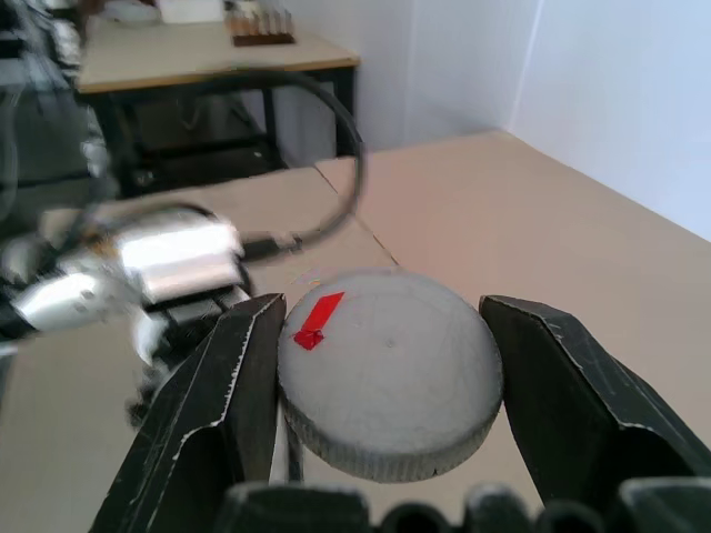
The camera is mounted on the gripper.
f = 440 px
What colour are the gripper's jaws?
The gripper's jaws are black.

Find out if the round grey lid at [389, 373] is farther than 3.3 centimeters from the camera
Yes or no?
Yes.

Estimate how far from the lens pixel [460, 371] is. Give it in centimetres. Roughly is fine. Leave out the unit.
8

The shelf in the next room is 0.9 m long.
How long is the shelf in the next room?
0.9 m long

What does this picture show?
A black gripper holds a round grey object with a ridged edge above a beige tabletop, with part of a robot arm to the left.

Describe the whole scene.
Two black gripper jaws are on either side of a round grey object with a ridged edge, above a light beige work surface. On the left is a blurry silver and black robot arm with a thick dark cable looping from it. Another table with some items on it stands in the background, next to pale walls.

